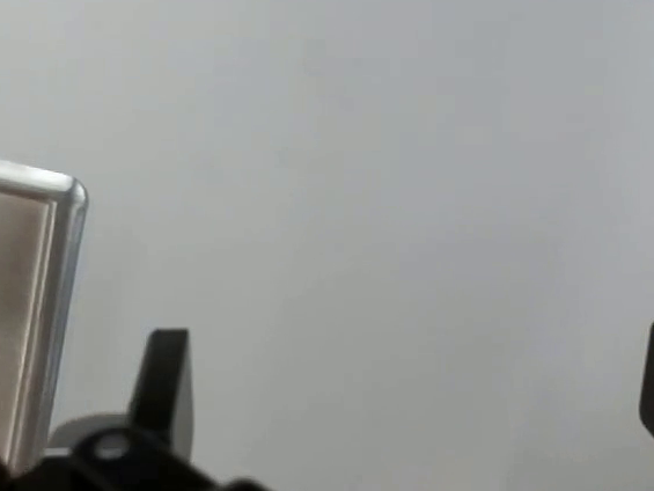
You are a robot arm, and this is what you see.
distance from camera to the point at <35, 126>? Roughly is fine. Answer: 0.32m.
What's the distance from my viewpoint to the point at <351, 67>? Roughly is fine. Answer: 0.31m.
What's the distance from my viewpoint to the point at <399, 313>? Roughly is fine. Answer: 0.33m.
